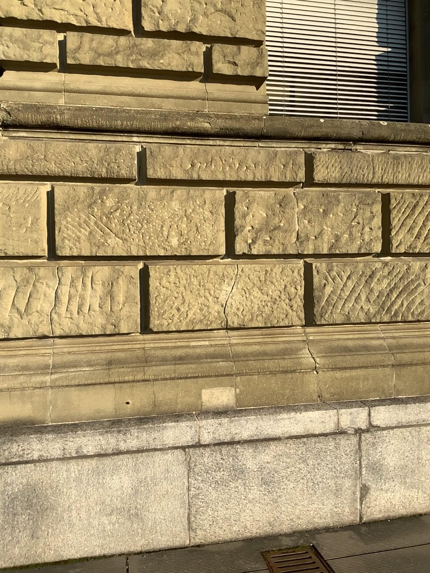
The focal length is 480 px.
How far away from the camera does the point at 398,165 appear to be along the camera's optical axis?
3514mm

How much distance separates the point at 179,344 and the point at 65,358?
0.74m

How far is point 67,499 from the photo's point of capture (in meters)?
2.82

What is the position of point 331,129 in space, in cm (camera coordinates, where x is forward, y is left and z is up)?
(338, -83, 107)

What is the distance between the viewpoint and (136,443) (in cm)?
290

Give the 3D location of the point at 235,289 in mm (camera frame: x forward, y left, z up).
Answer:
(3277, -145, -59)

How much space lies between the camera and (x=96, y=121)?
3.14m

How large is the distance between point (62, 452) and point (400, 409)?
223 centimetres

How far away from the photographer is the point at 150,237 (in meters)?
3.13

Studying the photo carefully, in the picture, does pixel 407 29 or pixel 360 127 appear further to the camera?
pixel 407 29

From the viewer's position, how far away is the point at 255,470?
10.0 ft

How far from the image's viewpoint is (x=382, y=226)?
11.5 feet

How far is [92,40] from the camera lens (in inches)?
125

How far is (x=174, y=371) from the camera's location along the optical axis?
10.3ft

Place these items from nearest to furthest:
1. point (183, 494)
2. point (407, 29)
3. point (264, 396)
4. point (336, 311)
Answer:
point (183, 494) → point (264, 396) → point (336, 311) → point (407, 29)

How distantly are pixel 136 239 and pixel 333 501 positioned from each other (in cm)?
218

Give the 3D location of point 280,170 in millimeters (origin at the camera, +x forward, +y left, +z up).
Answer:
(3320, -460, 769)

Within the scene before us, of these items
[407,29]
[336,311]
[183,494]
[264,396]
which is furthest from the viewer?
[407,29]

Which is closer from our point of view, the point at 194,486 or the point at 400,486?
the point at 194,486

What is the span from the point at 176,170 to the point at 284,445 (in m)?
1.95

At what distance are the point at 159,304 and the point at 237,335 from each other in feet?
1.94

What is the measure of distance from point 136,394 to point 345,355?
1.48 m

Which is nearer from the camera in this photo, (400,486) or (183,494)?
(183,494)
